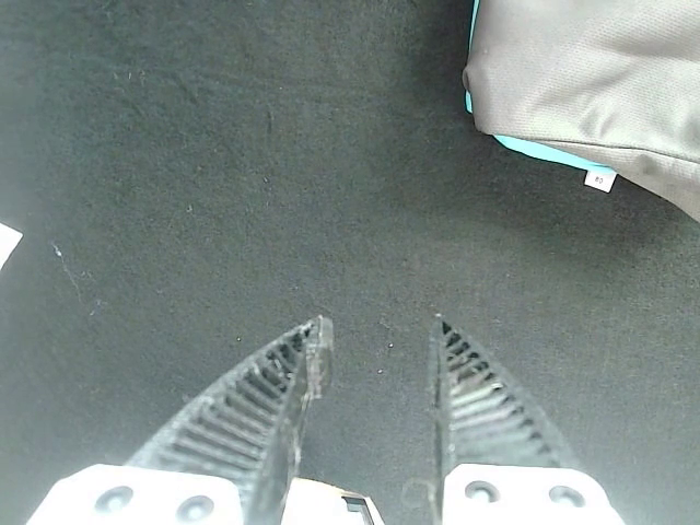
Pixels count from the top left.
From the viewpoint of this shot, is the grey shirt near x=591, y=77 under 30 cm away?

yes

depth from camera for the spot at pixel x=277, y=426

around 9.5 cm

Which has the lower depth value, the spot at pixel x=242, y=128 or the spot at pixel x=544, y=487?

the spot at pixel x=544, y=487

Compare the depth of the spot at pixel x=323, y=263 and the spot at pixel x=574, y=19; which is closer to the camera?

the spot at pixel x=574, y=19

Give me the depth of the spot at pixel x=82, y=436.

around 26.4 cm

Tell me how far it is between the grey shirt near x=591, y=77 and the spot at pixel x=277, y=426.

around 18.8 cm

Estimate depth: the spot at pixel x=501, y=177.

around 26.9 cm

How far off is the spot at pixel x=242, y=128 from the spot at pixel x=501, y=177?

around 14.1 cm

